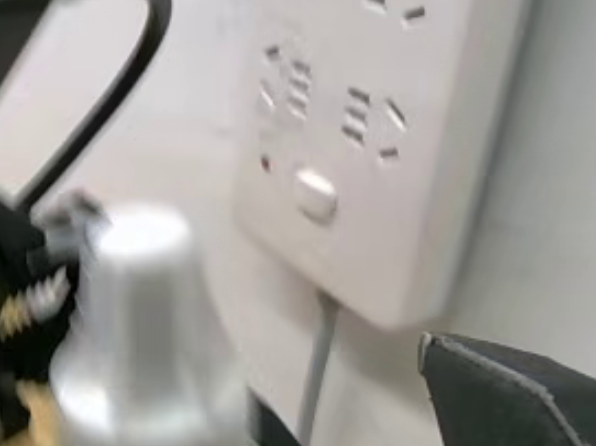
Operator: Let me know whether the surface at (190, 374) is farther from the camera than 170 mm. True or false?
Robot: False
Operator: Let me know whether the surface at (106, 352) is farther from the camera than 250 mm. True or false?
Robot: False
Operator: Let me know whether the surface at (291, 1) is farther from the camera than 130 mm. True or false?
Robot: True
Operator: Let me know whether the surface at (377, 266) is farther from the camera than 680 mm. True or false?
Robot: False
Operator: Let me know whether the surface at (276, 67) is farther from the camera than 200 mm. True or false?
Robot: True
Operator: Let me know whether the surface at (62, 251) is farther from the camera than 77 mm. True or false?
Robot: True
